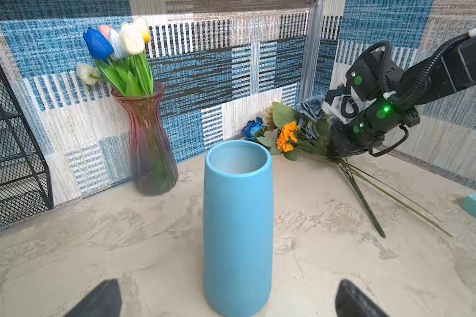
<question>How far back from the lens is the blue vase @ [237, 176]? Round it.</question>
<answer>Roughly 22 cm.</answer>
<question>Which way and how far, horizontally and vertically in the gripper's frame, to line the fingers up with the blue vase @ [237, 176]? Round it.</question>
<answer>1 cm to the right and 3 cm down.</answer>
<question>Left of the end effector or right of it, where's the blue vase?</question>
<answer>Right.</answer>
